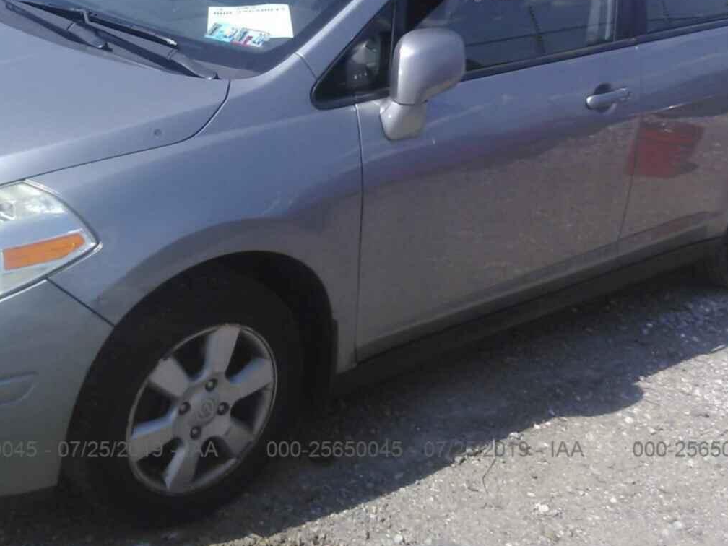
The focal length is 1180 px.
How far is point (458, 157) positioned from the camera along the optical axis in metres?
3.54

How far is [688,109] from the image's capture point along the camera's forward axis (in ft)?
14.4

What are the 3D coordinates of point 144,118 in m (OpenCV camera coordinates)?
(-0.56, -0.39, 2.95)

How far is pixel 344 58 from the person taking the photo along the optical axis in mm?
3288

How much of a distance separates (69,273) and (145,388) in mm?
409

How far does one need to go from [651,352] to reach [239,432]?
2024 mm

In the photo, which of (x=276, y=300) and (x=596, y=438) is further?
(x=596, y=438)

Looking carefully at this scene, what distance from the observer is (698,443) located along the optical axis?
4.09 metres

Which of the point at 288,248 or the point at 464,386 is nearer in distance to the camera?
the point at 288,248

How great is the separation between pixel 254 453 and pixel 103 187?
3.11 ft

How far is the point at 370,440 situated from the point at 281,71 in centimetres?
127

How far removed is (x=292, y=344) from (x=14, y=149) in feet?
3.17

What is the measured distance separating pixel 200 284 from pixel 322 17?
2.92 feet

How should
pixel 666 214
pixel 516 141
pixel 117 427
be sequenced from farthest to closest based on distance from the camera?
pixel 666 214
pixel 516 141
pixel 117 427

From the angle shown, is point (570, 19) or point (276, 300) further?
point (570, 19)

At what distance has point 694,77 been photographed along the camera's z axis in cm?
439

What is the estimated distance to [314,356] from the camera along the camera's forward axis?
3463 mm

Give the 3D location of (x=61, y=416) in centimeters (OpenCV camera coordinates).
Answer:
(-72, 34, 278)

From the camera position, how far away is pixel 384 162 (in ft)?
10.9

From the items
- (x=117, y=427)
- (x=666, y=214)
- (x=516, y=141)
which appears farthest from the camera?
(x=666, y=214)

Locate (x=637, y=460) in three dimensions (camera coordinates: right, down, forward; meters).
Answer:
(0.87, 0.60, 3.95)

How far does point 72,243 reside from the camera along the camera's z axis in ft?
8.91

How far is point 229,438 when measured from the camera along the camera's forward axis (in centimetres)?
324
